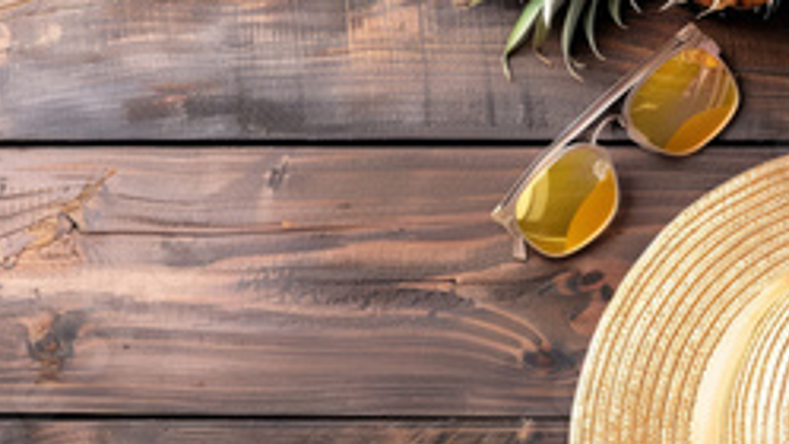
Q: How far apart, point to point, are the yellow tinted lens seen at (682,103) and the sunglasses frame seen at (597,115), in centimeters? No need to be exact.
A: 4 centimeters
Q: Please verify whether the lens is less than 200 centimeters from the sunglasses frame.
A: yes
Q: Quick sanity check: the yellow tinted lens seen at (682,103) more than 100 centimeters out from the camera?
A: no
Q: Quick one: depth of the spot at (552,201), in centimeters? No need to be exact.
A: 70 centimeters
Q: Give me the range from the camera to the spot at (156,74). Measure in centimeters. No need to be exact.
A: 72 centimeters
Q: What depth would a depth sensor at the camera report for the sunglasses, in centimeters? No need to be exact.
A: 71 centimeters
